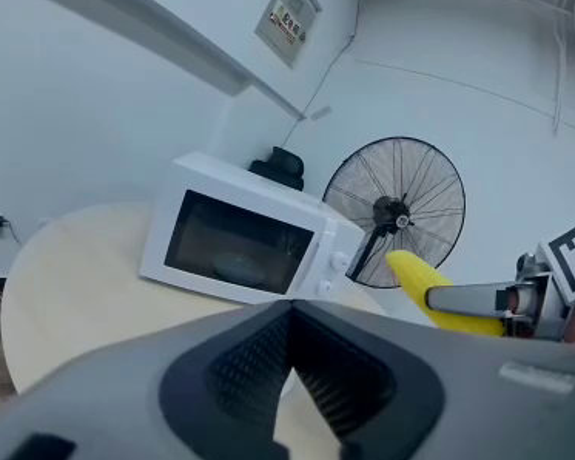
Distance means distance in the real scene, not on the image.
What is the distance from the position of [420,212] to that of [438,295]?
1054 mm

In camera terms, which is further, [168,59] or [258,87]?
[258,87]

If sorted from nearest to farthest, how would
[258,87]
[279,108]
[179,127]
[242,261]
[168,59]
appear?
[242,261] → [168,59] → [179,127] → [258,87] → [279,108]

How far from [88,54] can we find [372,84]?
183.4 cm

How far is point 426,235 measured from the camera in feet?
3.630

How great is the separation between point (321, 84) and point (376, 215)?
1.271m

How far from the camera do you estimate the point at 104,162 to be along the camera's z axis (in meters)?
0.903

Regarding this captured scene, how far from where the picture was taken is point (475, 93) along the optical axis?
119.3cm

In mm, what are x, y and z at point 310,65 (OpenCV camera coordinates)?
(180, -1233, 1475)

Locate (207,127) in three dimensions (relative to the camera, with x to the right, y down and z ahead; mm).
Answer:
(-490, -610, 1267)

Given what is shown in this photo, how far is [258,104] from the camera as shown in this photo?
1.379 meters

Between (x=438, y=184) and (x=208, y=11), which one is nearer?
(x=208, y=11)

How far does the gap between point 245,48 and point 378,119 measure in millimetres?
1071

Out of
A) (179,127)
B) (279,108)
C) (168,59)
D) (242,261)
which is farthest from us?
(279,108)

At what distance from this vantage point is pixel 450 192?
1022 mm

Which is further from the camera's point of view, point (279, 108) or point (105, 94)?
point (279, 108)

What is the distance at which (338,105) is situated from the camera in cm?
166.6

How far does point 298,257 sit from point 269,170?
117.4 cm

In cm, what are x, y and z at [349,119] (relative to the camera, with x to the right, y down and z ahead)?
(48.7, -84.7, 163.5)

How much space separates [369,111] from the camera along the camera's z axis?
5.132 ft

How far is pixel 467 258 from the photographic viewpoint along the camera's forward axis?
1271 millimetres

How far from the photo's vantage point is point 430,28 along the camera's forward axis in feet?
4.155

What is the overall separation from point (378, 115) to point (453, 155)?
2.032ft
